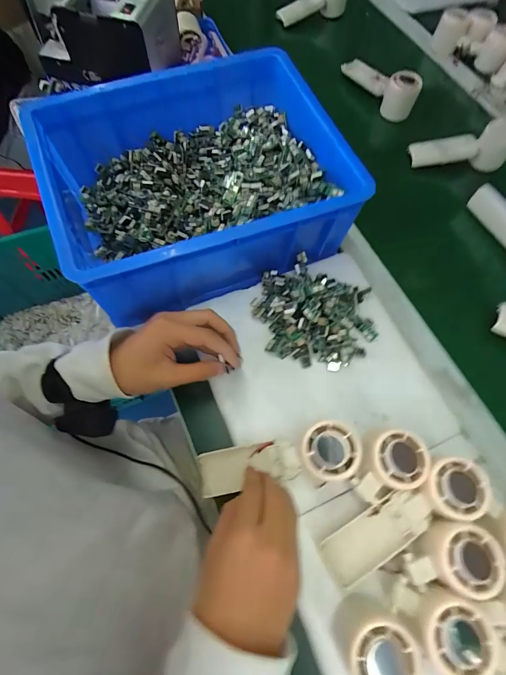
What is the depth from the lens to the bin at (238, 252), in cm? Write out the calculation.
Edges: (55, 248), (364, 165)
True span parallel to the image plane ≈ 41.6 cm
Span in the image = √((364 − 55)² + (248 − 165)²) = 320 px
Focal length ≈ 320 px
Distance = focal length × true span / span in the image = 320 × 41.6 / 320 = 41.6 cm
